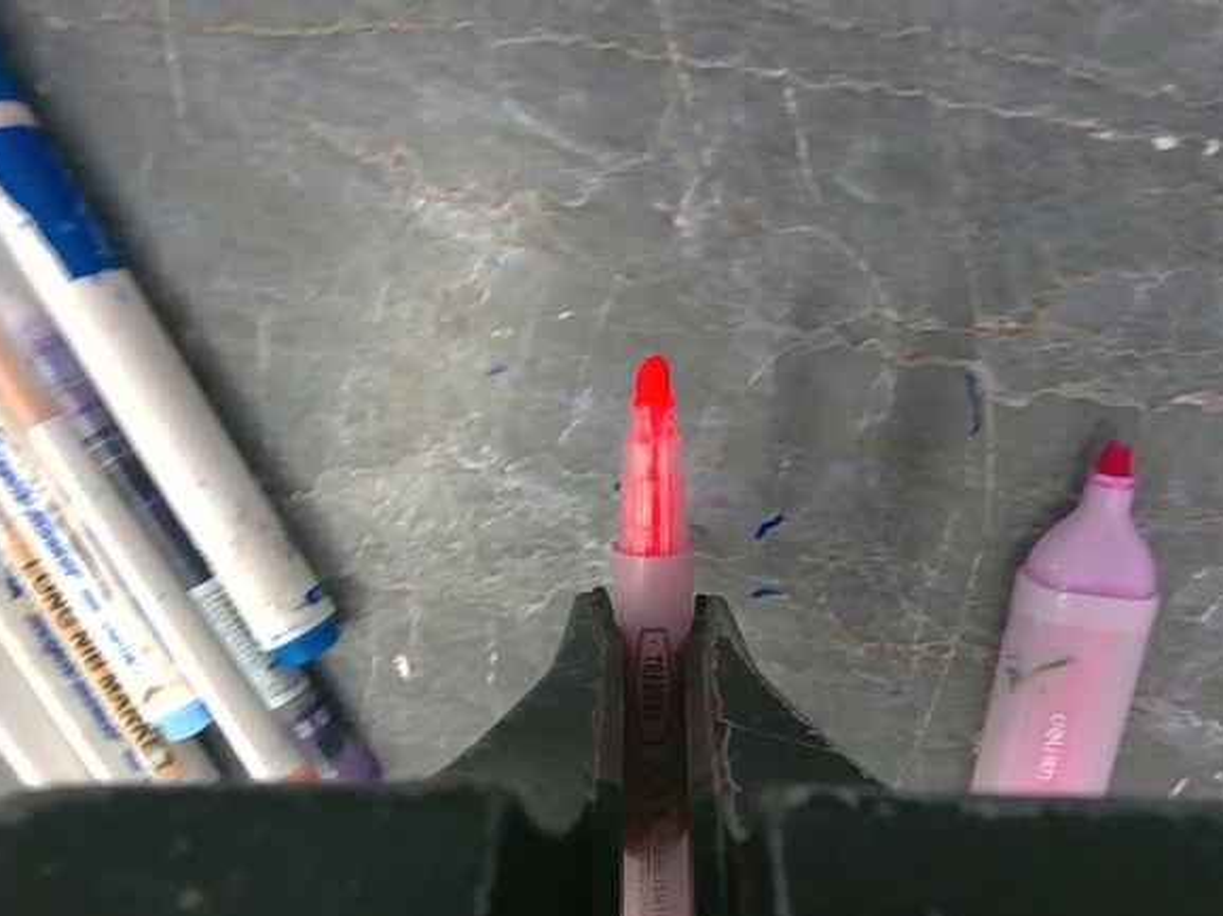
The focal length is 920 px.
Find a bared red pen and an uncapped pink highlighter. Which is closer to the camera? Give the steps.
Bared red pen: at (648, 477), depth ~ 12.5 cm
Uncapped pink highlighter: at (1073, 623), depth ~ 15.5 cm
Depths: 12.5 < 15.5
Answer: bared red pen
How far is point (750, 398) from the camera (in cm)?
16.5
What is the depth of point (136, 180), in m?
0.168
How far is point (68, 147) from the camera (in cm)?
16.7
